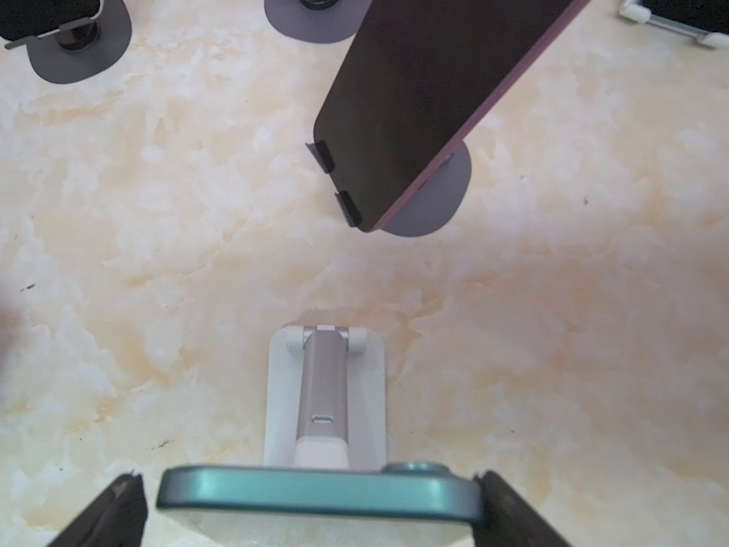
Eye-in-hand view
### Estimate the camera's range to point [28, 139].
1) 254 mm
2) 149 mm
1)

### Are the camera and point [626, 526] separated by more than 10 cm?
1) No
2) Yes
2)

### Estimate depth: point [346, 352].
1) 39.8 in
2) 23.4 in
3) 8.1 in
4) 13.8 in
3)

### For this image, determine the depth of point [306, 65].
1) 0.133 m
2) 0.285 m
2)

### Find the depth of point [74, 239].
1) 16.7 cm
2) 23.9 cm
2)

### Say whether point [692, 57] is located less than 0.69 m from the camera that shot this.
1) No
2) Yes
2)

